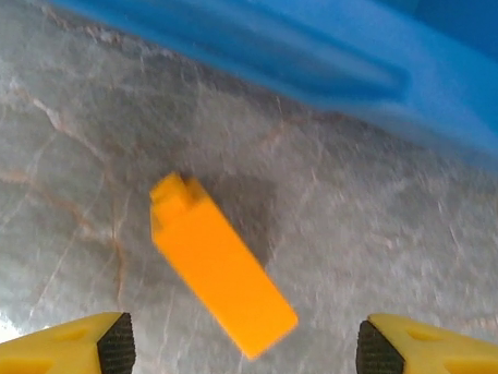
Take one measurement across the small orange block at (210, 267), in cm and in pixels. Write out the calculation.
Actual size ≈ 1.5 cm
Endpoints: (188, 284), (243, 243)
Size in the image = √((243 - 188)² + (284 - 243)²) = 69 px
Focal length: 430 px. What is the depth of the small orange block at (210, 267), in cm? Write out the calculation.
Depth = focal length · actual size / size in the image = 430 · 1.5 / 69 = 9.3 cm
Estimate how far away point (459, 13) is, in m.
0.110
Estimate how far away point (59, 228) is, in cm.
11.7
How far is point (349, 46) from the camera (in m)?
0.069
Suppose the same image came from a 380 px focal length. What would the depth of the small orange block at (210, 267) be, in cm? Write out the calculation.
Depth = focal length · actual size / size in the image = 380 · 1.5 / 69 = 8.3 cm
